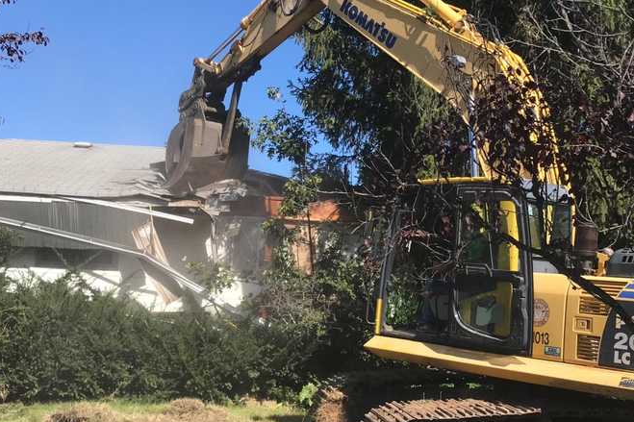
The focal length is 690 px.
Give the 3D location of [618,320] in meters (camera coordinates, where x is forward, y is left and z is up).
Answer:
(5.13, -2.26, -0.82)

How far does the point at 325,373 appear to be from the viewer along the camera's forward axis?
9.80 metres

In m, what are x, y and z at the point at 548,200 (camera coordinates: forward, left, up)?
(3.65, -1.24, 0.06)

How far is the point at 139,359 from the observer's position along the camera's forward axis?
902 centimetres

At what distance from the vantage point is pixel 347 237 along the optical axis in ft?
35.8

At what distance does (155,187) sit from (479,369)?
8816 millimetres

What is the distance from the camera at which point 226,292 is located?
12.1m

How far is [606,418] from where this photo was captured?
557cm

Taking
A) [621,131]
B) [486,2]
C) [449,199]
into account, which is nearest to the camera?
[621,131]

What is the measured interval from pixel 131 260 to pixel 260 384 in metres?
3.76

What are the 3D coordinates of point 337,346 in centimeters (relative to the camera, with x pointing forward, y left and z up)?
(979, -29, -194)

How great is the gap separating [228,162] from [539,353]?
7965mm

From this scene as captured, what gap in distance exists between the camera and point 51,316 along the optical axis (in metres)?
8.88

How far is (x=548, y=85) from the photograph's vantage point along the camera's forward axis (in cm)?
361

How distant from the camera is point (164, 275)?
1114 cm

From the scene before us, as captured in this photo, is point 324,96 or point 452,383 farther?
point 324,96

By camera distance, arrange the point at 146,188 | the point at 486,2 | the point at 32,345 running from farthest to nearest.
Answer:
the point at 146,188
the point at 486,2
the point at 32,345

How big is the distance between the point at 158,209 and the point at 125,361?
4043 mm

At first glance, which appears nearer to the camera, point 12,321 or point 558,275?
point 558,275

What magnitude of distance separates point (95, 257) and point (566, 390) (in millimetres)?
8426

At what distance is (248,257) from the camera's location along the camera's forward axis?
13.0 metres

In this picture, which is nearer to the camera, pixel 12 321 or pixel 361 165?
pixel 12 321

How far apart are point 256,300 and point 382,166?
4.94 meters
